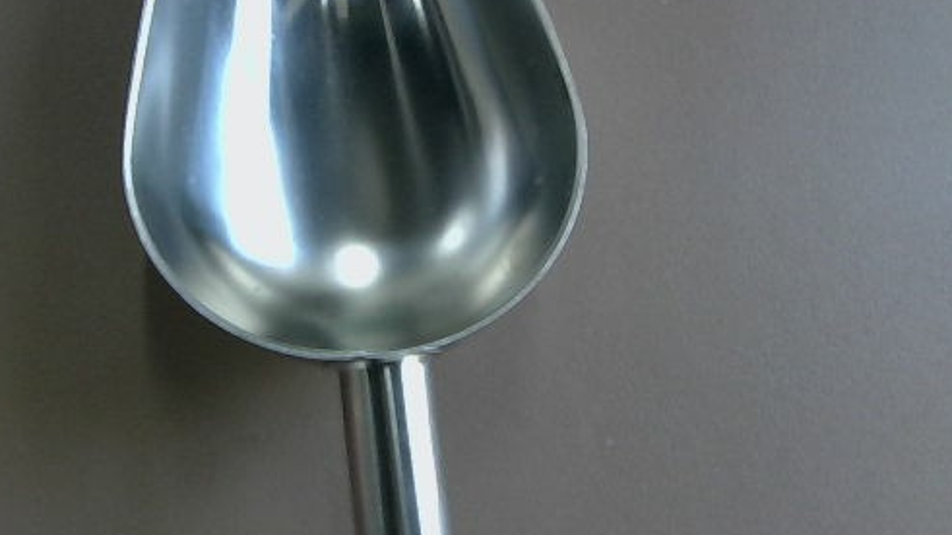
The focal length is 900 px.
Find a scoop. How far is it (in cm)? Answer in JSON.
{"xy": [353, 146], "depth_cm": 20.7}
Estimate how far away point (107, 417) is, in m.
0.216
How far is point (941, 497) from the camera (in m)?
0.218
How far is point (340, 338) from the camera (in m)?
0.187
